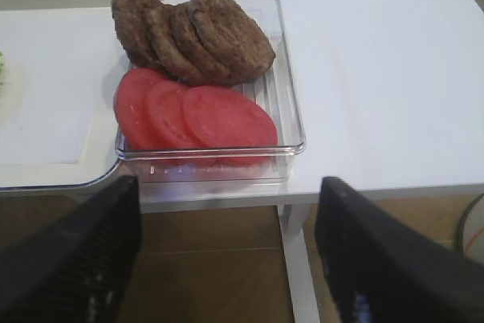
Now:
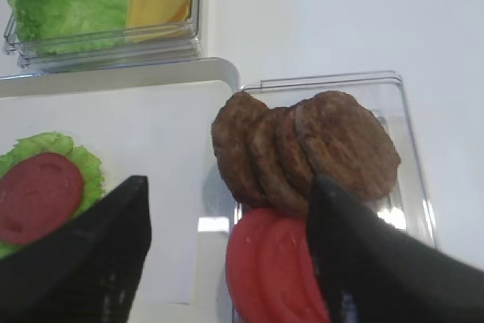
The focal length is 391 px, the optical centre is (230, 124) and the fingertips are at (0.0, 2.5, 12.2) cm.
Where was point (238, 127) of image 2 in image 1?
[137, 5]
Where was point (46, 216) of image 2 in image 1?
out of view
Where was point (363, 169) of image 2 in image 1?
[242, 46]
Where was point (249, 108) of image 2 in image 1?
out of view
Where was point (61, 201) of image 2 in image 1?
out of view
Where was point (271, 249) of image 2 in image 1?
[158, 94]
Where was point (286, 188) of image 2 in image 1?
[176, 51]
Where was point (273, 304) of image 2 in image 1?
[155, 127]
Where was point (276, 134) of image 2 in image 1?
[170, 15]
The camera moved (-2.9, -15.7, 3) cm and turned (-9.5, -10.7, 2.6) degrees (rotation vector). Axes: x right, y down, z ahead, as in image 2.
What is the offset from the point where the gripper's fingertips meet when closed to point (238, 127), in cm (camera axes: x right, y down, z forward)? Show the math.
In image 1: (137, 5)
Lens distortion: small
Corrected for the turn = (137, 5) rotated by (9.5, 10.7, -2.6) degrees = (201, -63)
Disparity in y = -63 − 127 = -190 px
Pixels from centre = -63 − 124 = -187 px
Depth = (focal length × move down − pixels from centre × move ahead) / disparity = (391 × (-15.7) − (-187) × 3) / (-190) = (-6138.7 − (-561)) / (-190) = -5577.7 / (-190) = 29.4 cm
Right of the camera = (x − centre x) × depth / focal length = (238 − 230) × 29.4 / 391 = 0.6 cm
Down from the camera = (y − centre y) × depth / focal length = (127 − 124) × 29.4 / 391 = 0.2 cm
Offset = (right, down, depth) − fingertips = (0.6, 0.2, 29.4) − (0.0, 2.5, 12.2) = (0.6, -2.3, 17.2) cm
Would the fingertips close on that exact spot? no
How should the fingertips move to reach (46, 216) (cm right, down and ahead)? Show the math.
In image 1: out of view, so can't triangulate
Depth by eye ≈ 32.5 cm
Right of the camera ≈ -15.1 cm
Down from the camera ≈ 7.6 cm
Offset = (right, down, depth) − fingertips = (-15.1, 7.6, 32.5) − (0.0, 2.5, 12.2) = (-15.1, 5.1, 20.3) cm
Would the fingertips close on that exact spot? no
